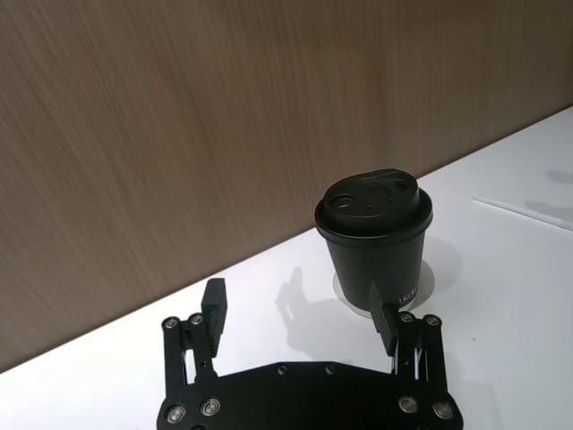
- Give me the range from the camera to the spot at (209, 409). (Unit: inches)
- ~4 inches
- Give me the range from the camera to the spot at (93, 156). (Unit: inches)
- ~12 inches
- Give me the range from the camera to the spot at (283, 149). (Unit: inches)
- ~15 inches
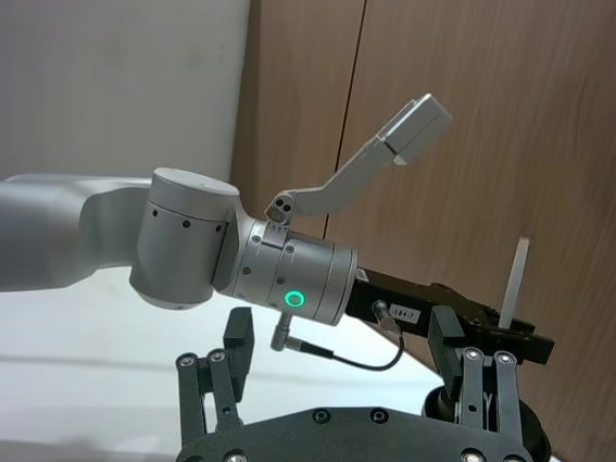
- Give me the range from the camera to the spot at (467, 74). (Unit: inches)
- ~19 inches
- Give me the range from the camera to the spot at (197, 96). (Unit: inches)
- ~34 inches
- Give me the range from the camera to the spot at (430, 57). (Unit: inches)
- ~21 inches
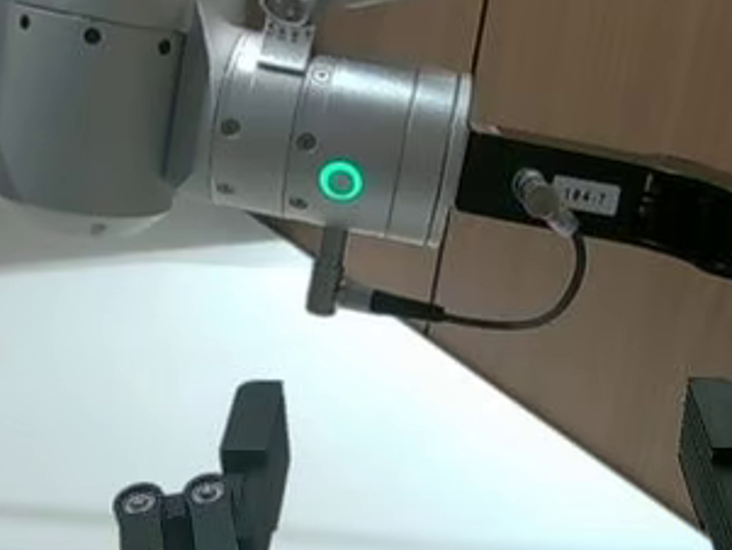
- Give me the range from the camera to the spot at (113, 152). (Unit: inches)
- ~12 inches
- Give me the range from the camera to the spot at (139, 249). (Unit: inches)
- ~32 inches
- Give me the range from the camera to the spot at (288, 346). (Unit: inches)
- ~27 inches
